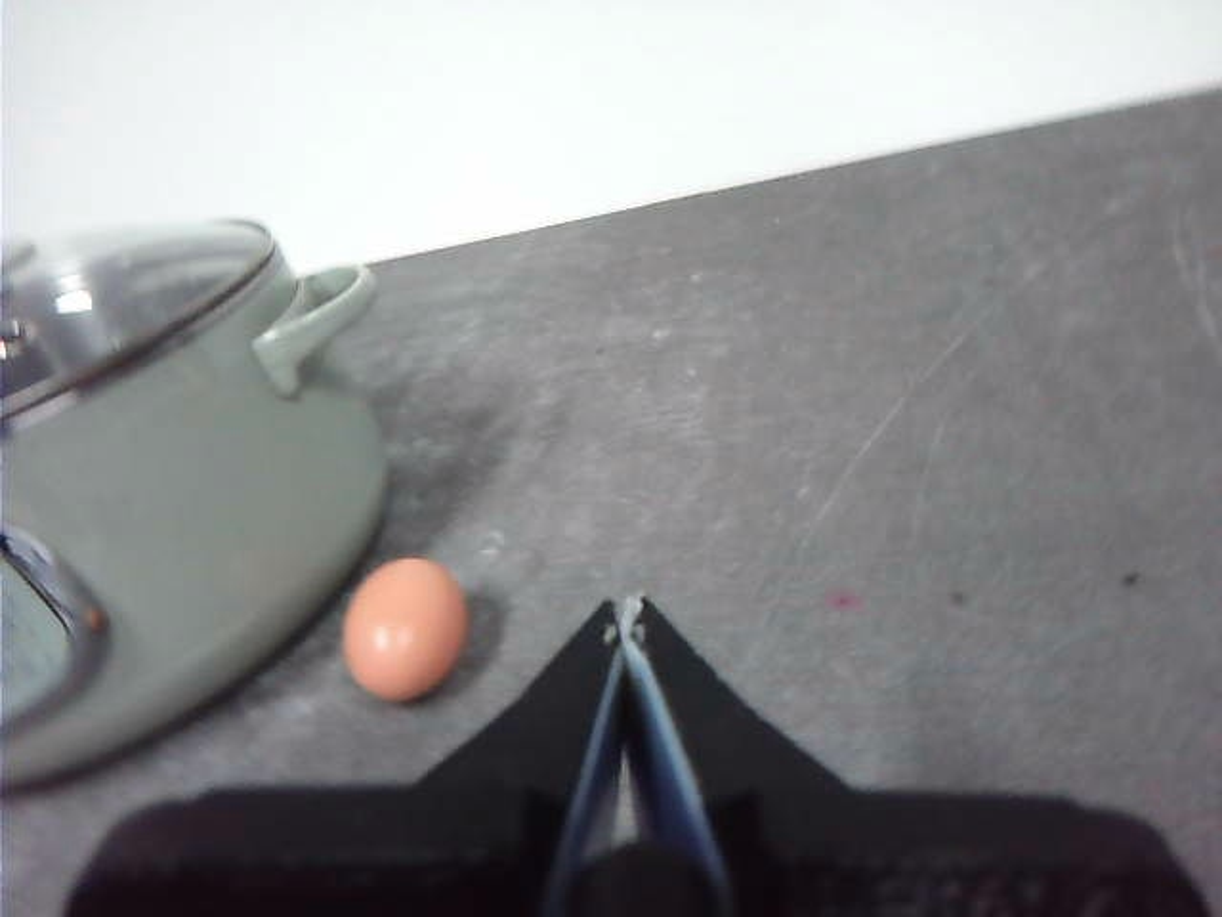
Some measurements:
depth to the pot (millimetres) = 301
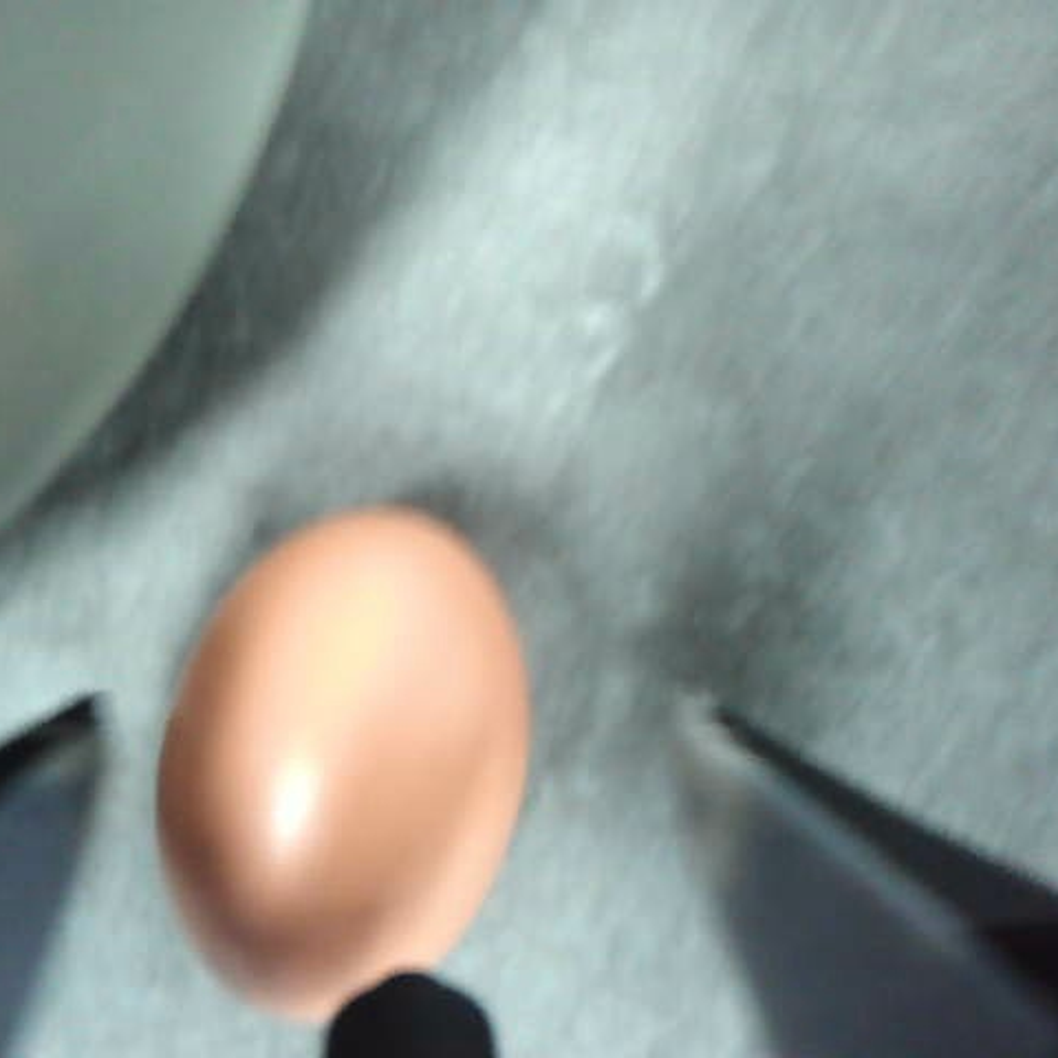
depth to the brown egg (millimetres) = 102
